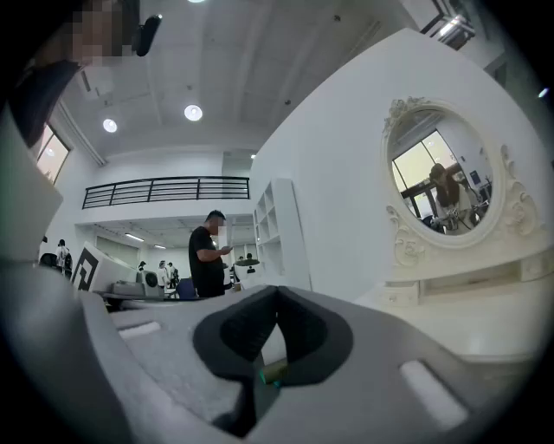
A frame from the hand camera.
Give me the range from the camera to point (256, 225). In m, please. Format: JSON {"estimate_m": 2.12}
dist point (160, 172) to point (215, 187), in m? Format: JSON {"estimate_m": 2.18}
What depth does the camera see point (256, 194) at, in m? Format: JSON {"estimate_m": 3.14}
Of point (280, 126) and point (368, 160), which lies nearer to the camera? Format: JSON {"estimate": "point (368, 160)"}
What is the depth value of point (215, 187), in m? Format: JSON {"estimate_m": 3.56}
